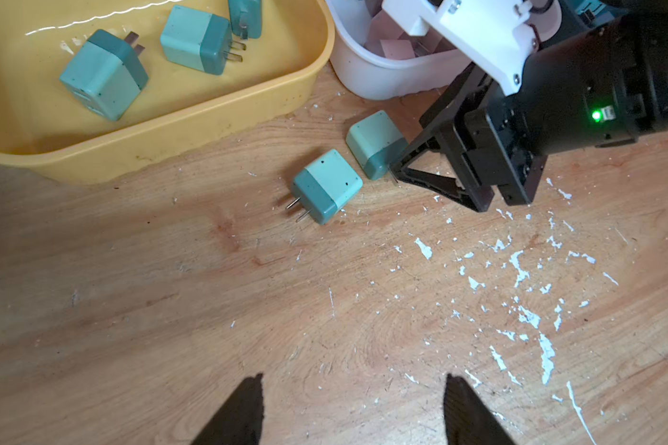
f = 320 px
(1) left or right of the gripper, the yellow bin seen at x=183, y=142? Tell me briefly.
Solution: It's left for the yellow bin seen at x=183, y=142.
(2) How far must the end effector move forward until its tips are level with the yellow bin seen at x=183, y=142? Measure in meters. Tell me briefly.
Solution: Roughly 0.167m ahead of the tips.
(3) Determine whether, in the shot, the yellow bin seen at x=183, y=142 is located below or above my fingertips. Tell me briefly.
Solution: In the shot, the yellow bin seen at x=183, y=142 is above the fingertips.
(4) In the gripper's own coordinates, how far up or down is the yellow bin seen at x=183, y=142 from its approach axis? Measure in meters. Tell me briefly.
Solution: It's 0.024m up.
